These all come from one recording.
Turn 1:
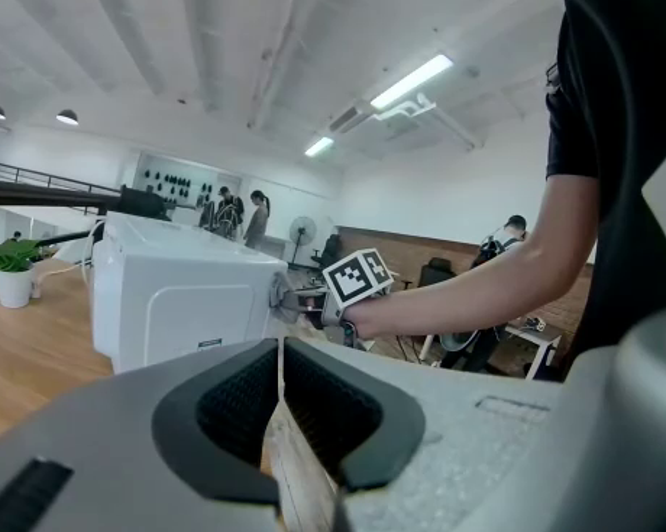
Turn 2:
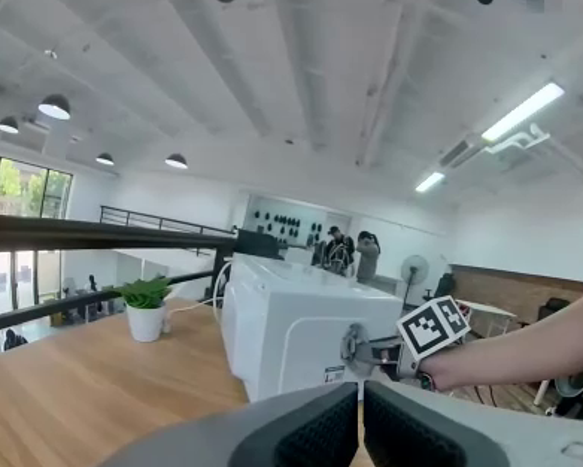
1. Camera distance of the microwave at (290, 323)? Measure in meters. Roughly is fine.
0.3
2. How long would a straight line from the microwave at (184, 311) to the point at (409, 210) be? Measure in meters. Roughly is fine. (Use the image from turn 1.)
4.1
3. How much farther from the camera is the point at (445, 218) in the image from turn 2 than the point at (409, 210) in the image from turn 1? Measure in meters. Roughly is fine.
0.9
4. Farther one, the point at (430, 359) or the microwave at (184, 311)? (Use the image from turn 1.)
point at (430, 359)
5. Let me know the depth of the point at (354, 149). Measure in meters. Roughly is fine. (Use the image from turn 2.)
5.0
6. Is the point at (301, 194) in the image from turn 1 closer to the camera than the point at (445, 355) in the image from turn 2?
no
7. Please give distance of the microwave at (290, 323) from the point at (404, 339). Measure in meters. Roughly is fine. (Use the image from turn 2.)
0.2
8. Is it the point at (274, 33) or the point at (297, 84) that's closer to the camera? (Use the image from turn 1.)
point at (274, 33)
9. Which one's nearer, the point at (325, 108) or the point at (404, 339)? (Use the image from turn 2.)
point at (404, 339)
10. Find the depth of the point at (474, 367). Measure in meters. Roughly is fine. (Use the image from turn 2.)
0.2
